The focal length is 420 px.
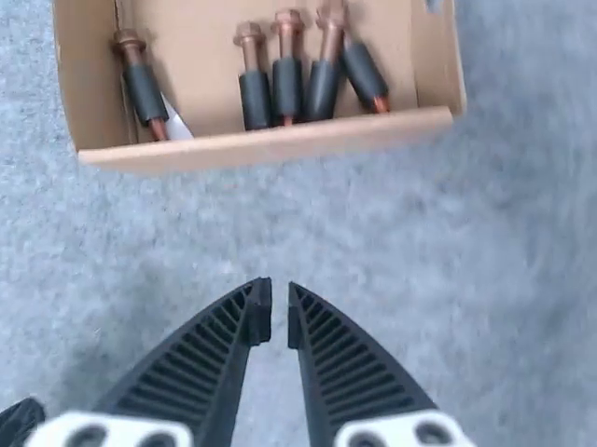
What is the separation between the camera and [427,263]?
10.41 inches

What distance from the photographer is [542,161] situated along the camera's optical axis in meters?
0.26

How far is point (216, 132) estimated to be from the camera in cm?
27.3

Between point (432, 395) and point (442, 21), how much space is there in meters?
0.22

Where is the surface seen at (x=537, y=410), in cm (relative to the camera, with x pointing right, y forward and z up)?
(14.2, 26.1, -11.6)

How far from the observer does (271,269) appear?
273 mm

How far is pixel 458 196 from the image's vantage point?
26.3cm

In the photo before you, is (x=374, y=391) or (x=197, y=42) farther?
(x=197, y=42)

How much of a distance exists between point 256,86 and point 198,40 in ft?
0.18

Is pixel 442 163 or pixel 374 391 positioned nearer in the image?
pixel 374 391

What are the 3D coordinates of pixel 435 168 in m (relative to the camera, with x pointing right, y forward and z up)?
(0.080, 0.264, 0.035)

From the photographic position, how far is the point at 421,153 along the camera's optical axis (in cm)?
26.5

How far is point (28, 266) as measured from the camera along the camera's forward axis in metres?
0.29

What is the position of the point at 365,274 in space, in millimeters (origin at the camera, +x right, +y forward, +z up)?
(37, 268, -32)

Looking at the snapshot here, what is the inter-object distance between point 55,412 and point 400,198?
0.27 metres

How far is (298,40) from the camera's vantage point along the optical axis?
0.883 ft

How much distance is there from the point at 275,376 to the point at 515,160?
20.3 cm

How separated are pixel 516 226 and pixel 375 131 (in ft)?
0.40

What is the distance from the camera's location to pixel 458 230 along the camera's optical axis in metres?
0.26

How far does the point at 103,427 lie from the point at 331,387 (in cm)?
4.4

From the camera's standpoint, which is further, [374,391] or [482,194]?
[482,194]
